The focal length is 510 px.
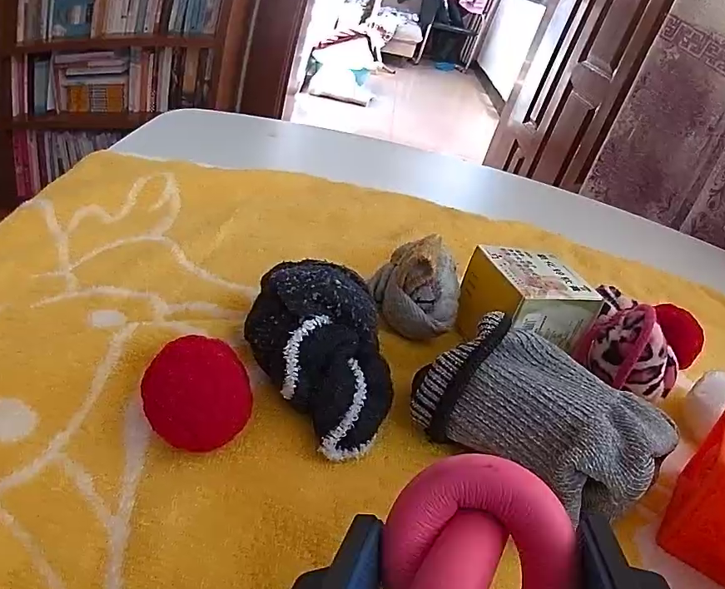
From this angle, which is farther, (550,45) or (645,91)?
(550,45)

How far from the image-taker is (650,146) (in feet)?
2.411

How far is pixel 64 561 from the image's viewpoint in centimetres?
12.6

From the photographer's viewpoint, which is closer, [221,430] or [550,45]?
[221,430]

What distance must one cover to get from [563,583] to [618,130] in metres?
0.863

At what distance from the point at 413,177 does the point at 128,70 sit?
51.39 inches

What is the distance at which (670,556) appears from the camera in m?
0.156

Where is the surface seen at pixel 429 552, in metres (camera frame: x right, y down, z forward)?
(0.013, 0.055, 0.099)

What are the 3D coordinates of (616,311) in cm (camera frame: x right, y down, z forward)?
(12.5, 0.5, 23.2)

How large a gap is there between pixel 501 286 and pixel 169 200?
21.3 centimetres

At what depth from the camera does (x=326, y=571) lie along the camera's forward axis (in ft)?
0.295

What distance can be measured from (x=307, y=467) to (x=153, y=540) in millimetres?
61

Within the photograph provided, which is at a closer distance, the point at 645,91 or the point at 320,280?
the point at 320,280

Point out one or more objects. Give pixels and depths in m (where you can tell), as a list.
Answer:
- red ball (196, 392): 0.160 m
- small grey-tan sock (419, 288): 0.224 m
- yellow blanket (15, 517)
- black sock (324, 351): 0.181 m

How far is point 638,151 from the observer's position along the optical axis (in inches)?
29.75

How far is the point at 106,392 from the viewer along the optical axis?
0.184 meters

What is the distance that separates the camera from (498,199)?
0.421 m

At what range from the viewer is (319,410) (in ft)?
0.583
